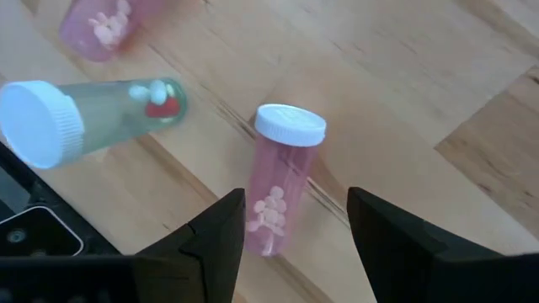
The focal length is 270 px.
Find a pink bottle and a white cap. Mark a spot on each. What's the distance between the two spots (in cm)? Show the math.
Pink bottle: at (290, 127), depth ≈ 9.1 cm
White cap: at (42, 125), depth ≈ 7.8 cm
Offset in the image plane ≈ 7.2 cm
Depth offset = 9.1 - 7.8 = 1.3 cm
Total distance = √(offset in the image plane² + depth offset²) = √(7.2² + 1.3²) = 7.3 cm
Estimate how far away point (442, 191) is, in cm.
10.5
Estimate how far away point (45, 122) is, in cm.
7.7
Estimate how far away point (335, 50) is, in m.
0.101
